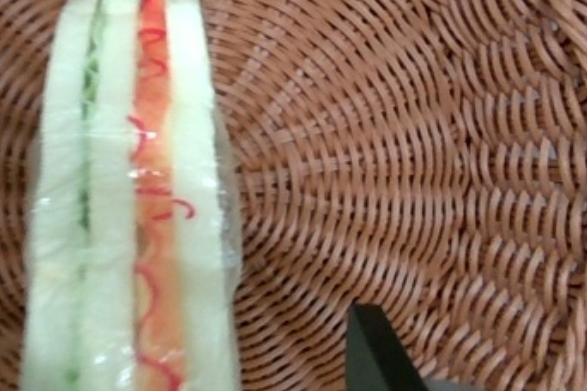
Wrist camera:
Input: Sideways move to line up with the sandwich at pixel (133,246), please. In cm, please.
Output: 0.5 centimetres left.
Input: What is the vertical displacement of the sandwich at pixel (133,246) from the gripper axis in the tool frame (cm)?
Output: 1.8 centimetres up.
